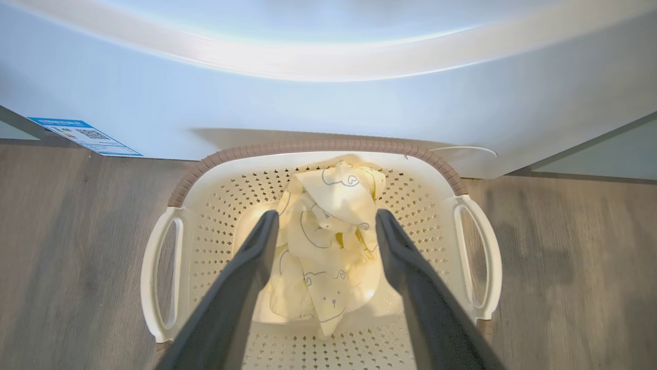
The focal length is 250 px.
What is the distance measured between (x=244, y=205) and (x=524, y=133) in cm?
34.6

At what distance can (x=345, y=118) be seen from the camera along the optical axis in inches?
8.86

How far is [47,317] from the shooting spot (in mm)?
354

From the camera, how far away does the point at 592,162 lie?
0.30 metres

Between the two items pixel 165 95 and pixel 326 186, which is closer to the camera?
pixel 165 95

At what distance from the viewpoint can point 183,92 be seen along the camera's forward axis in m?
0.20

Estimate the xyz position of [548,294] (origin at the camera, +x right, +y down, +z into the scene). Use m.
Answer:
(0.346, 0.173, 0.387)

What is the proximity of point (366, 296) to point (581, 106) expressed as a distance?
31.3 centimetres

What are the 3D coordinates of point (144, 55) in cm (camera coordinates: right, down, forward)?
(-12.0, -8.4, 15.7)

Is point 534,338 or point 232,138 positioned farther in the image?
point 534,338

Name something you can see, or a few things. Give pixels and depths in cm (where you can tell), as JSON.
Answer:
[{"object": "cream basket", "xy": [319, 146], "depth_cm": 26.2}, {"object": "pale yellow printed garment", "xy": [329, 247]}, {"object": "blue label", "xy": [83, 135], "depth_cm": 29.6}]

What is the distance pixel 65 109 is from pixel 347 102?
27.2cm

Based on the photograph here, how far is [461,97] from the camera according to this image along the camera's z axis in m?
0.18

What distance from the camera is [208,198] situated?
0.29 meters

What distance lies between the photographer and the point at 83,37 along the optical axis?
140 millimetres

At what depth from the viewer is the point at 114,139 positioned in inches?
12.00

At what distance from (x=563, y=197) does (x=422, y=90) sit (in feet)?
1.44

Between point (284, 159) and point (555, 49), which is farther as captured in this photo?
point (284, 159)
